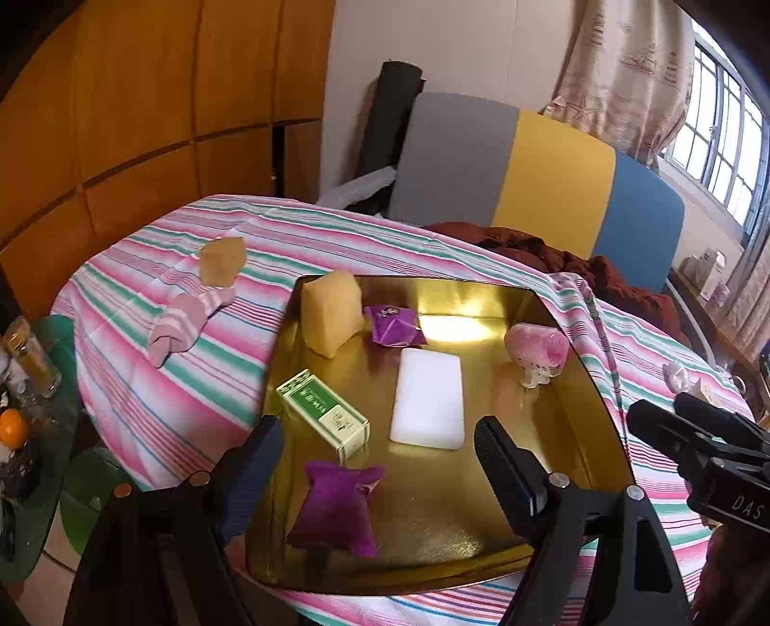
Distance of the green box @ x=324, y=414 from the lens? Around 20.1 centimeters
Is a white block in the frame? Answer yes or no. Yes
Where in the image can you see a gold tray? x=568, y=419
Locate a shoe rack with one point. Not found
